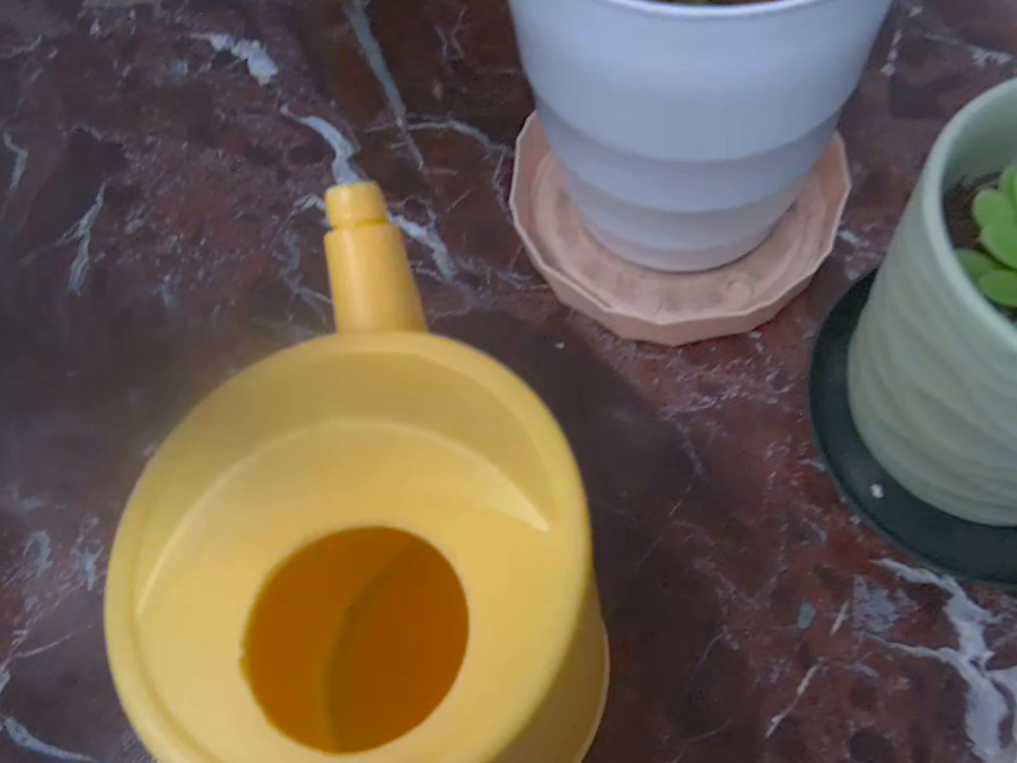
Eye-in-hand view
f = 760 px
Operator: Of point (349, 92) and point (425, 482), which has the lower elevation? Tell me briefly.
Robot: Of point (349, 92) and point (425, 482), point (349, 92) is lower.
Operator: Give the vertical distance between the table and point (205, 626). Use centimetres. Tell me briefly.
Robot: Point (205, 626) is 11.8 cm above the table.
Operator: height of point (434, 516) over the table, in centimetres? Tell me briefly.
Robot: Point (434, 516) is 11.7 cm above the table.
